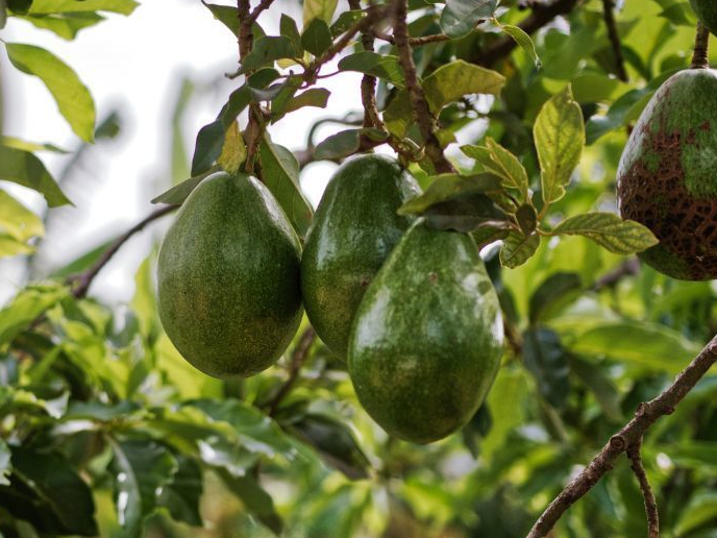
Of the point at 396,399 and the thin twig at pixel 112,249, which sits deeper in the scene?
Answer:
thin twig at pixel 112,249
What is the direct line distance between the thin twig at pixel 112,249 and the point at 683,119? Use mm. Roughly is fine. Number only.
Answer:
384
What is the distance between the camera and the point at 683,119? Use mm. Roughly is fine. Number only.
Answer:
684
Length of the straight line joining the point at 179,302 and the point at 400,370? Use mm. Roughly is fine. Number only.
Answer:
116
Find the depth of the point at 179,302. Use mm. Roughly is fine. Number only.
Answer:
674
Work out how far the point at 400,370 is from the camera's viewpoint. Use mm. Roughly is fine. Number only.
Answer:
614
